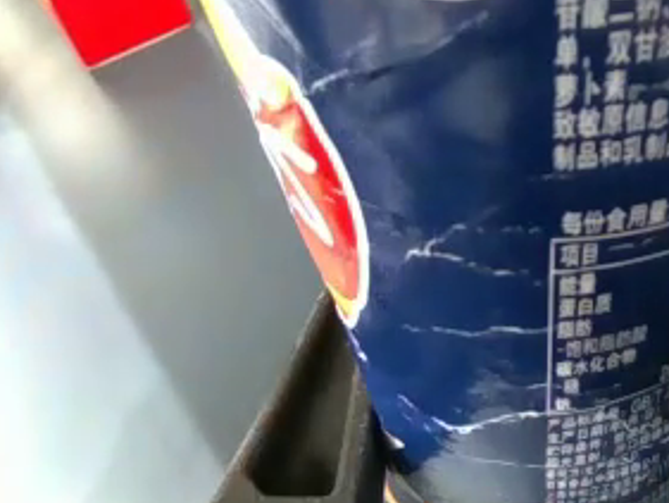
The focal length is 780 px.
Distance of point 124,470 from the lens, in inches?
Around 11.4 inches.
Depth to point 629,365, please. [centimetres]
Approximately 7.0 centimetres.
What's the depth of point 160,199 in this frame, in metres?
The camera is 0.384 metres from point 160,199.
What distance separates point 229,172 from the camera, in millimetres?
Maybe 385 millimetres.
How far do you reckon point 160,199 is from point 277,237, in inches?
Straight line: 2.6 inches.
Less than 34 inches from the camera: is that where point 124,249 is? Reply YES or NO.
YES
